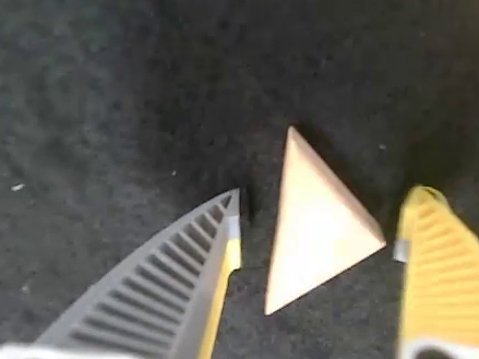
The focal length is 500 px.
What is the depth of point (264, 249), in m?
0.121
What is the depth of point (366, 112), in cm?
10.5
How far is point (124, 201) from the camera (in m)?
0.112
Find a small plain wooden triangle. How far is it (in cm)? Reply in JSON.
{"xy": [315, 223], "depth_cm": 10.9}
